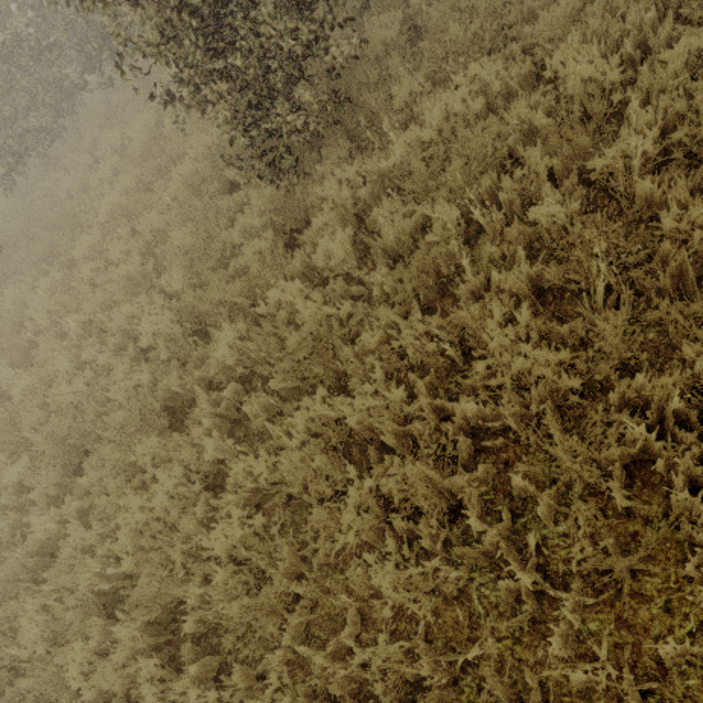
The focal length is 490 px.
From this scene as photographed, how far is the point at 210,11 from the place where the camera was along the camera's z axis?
17.0 ft

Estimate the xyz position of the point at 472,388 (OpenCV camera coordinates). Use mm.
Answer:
(985, 313, 3914)

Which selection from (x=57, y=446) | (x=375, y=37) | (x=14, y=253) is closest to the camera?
(x=57, y=446)

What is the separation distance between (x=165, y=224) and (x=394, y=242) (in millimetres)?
4563

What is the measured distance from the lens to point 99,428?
6.11m

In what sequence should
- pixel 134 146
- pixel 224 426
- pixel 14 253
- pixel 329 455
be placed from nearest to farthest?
1. pixel 329 455
2. pixel 224 426
3. pixel 134 146
4. pixel 14 253

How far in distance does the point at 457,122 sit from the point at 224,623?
17.3ft

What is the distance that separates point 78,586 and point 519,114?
6.59 m

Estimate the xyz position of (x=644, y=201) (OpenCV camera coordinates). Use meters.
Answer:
(2.30, -1.16, 3.87)

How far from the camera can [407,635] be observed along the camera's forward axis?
3285 millimetres

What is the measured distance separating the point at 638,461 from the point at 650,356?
779 millimetres

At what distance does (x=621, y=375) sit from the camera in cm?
343

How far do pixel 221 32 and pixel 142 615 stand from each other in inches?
238

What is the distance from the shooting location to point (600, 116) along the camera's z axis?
463 cm

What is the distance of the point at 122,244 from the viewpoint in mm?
8191

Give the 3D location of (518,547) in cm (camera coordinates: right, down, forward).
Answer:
(114, 134, 321)

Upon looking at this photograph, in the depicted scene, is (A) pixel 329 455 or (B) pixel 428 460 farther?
(A) pixel 329 455

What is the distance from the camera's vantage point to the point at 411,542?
142 inches

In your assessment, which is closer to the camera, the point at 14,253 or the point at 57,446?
the point at 57,446

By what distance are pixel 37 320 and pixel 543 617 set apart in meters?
9.00

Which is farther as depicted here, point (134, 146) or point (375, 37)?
point (134, 146)

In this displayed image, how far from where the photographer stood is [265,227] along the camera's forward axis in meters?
6.48

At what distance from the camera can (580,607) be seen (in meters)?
2.80
